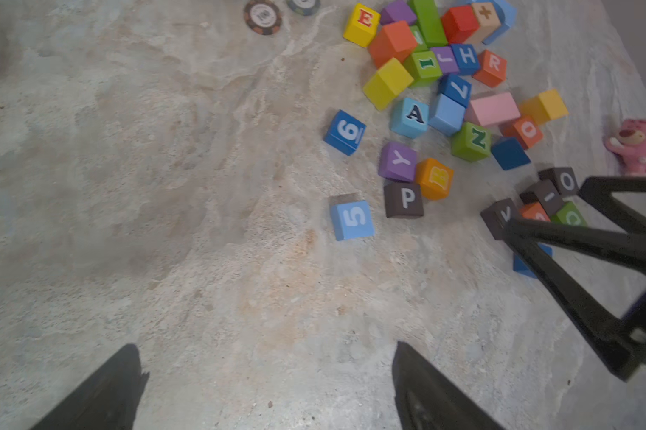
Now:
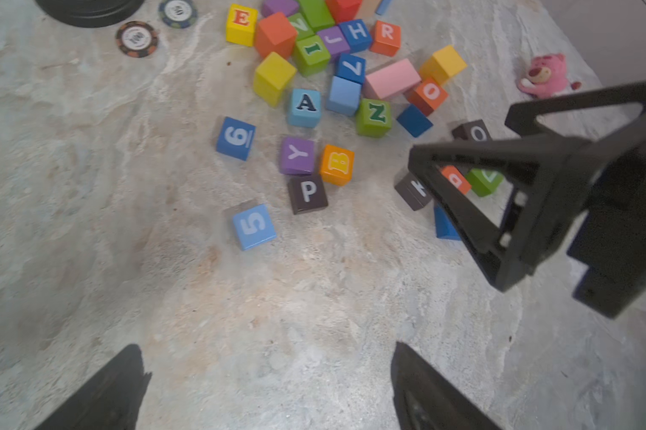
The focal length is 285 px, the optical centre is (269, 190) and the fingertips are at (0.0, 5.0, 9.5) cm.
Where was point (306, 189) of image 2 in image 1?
[405, 196]
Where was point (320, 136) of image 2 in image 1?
[418, 148]
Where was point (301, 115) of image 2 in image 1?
[409, 124]
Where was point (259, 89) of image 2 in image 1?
[371, 90]
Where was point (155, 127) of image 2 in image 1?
[270, 105]
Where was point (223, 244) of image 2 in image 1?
[320, 230]
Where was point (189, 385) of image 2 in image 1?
[276, 354]
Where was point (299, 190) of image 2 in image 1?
[398, 195]
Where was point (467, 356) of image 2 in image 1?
[527, 388]
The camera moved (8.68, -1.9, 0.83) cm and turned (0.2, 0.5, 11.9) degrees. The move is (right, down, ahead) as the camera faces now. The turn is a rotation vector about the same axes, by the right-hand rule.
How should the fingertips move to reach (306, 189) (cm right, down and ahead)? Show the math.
Same point in image 1: (405, 196)
Lens distortion: small
Without the rotation = (405, 196) rotated by (-0.2, -0.5, -11.9) degrees = (400, 169)
Shift in x = 400 − 306 = 94 px
Pixels from centre = 400 − 269 = 131 px
Depth = (focal length × move right − pixels from centre × move ahead) ÷ shift = (285 × 8.68 − 131 × 0.83) ÷ 94 = (2473.8 − 108.73) ÷ 94 = 2365.07 ÷ 94 = 25.2 cm
Right of the camera = (x − centre x) × depth ÷ focal length = (306 − 269) × 25.2 ÷ 285 = 3.3 cm
Down from the camera = (y − centre y) × depth ÷ focal length = (189 − 190) × 25.2 ÷ 285 = -0.1 cm
Offset = (right, down, depth) − fingertips = (3.3, -0.1, 25.2) − (0.0, 5.0, 9.5) = (3.3, -5.1, 15.7) cm
If I closed now, would that point be between the fingertips? no
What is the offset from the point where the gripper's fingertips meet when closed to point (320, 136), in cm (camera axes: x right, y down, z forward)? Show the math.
Same point in image 1: (418, 148)
Lens distortion: small
Without the rotation = (418, 148) rotated by (-0.2, -0.5, -11.9) degrees = (403, 120)
Shift in x = 403 − 320 = 83 px
Pixels from centre = 403 − 269 = 134 px
Depth = (focal length × move right − pixels from centre × move ahead) ÷ shift = (285 × 8.68 − 134 × 0.83) ÷ 83 = (2473.8 − 111.22) ÷ 83 = 2362.58 ÷ 83 = 28.5 cm
Right of the camera ≈ 5.1 cm
Down from the camera ≈ -5.0 cm
Offset = (right, down, depth) − fingertips = (5.1, -5.0, 28.5) − (0.0, 5.0, 9.5) = (5.1, -10.0, 19.0) cm
If I closed now, would that point be between the fingertips? no
